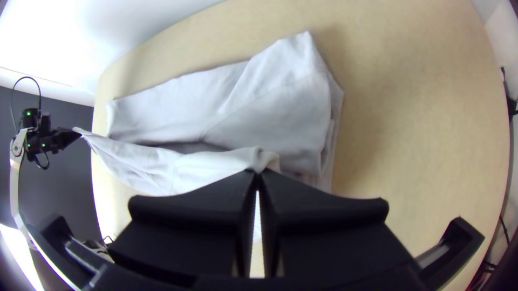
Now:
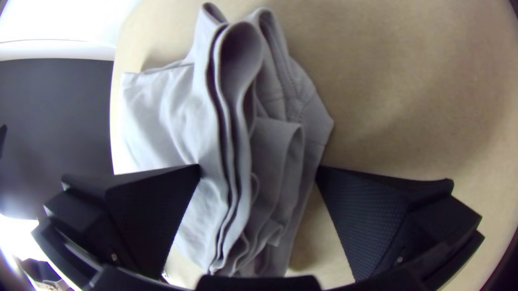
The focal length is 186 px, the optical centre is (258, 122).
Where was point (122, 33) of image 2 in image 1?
[101, 86]
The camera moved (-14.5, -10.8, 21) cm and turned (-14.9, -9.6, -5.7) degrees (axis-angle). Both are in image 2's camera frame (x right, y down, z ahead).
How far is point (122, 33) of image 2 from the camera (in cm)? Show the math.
Same point in image 1: (101, 86)
Lens distortion: too large to triangulate
Depth ≈ 35.5 cm
